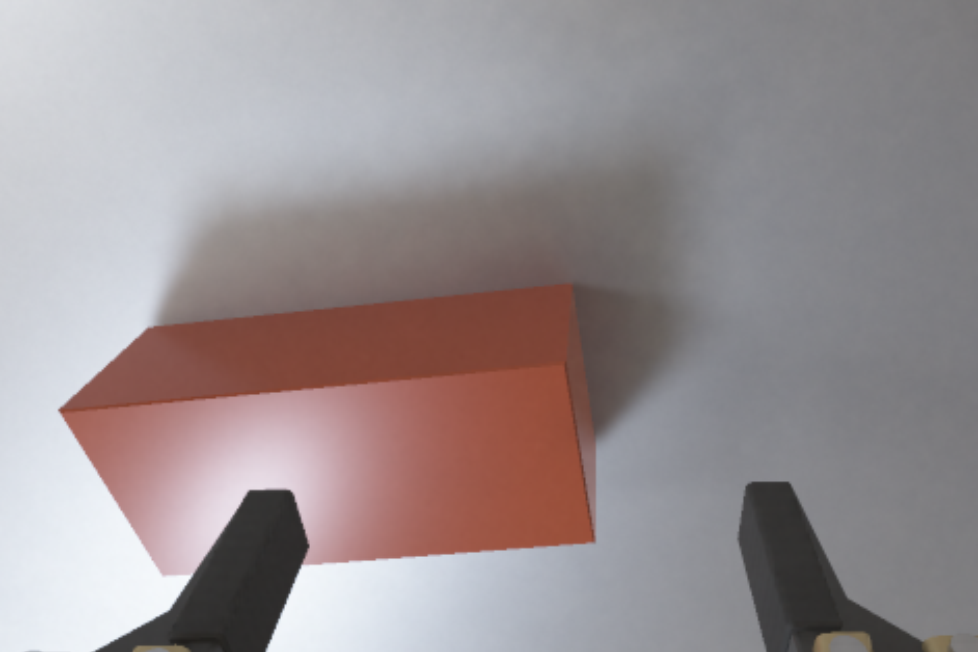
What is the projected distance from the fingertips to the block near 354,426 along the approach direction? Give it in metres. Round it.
roughly 0.04 metres
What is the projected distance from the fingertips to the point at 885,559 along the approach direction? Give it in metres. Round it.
roughly 0.08 metres
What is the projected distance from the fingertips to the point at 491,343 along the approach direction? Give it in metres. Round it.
roughly 0.05 metres
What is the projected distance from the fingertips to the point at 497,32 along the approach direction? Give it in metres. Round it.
roughly 0.08 metres
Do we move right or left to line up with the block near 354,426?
left
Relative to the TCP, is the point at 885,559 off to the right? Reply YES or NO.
YES
